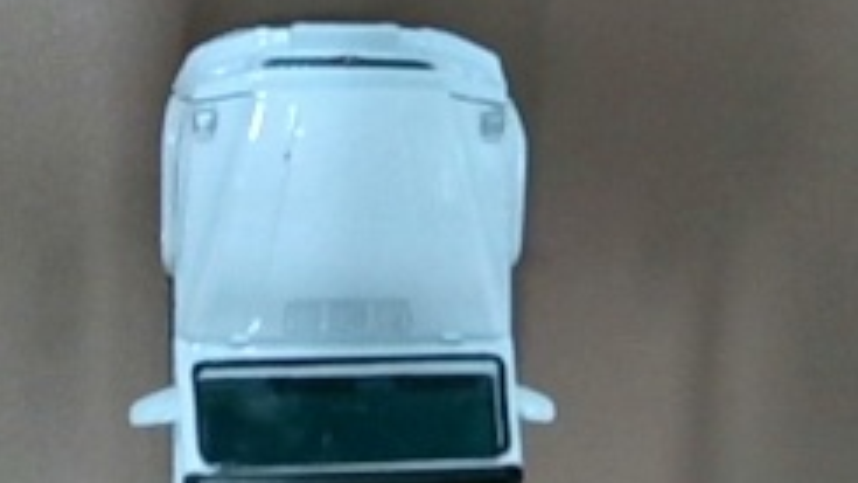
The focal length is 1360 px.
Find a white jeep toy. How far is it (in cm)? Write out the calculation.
Location: (344, 407)
Opposite edges: (173, 453), (520, 453)
Size in the image = 520 − 173 = 347 px
Real size ≈ 4.4 cm
Distance = focal length × real size ÷ size in the image = 1360 × 4.4 ÷ 347 = 17.2 cm
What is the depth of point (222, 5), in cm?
20.8
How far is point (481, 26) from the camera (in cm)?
21.3
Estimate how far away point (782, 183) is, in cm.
22.3
